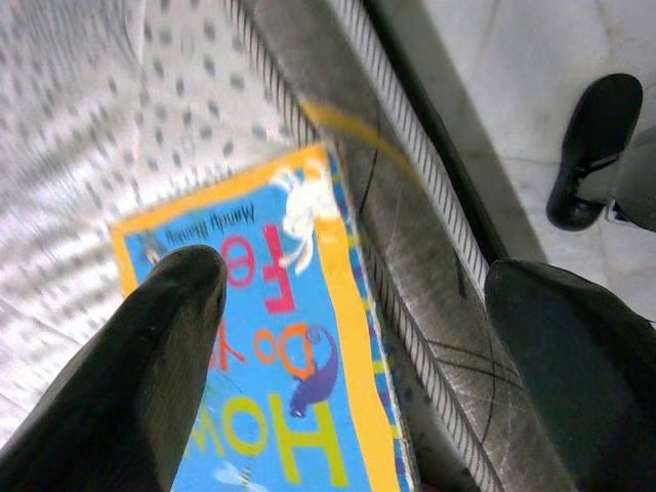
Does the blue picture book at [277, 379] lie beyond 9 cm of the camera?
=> Yep
